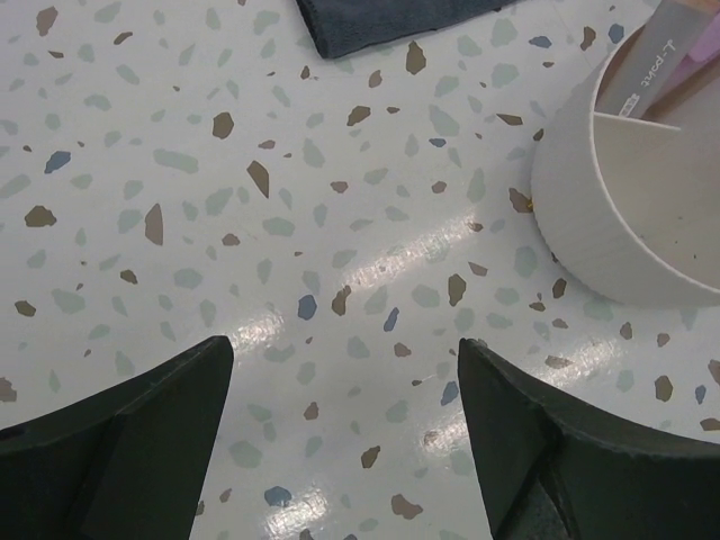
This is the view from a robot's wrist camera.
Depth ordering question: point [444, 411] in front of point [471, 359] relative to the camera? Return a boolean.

false

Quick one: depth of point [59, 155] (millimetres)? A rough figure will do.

284 millimetres

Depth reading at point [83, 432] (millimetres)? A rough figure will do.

70 millimetres

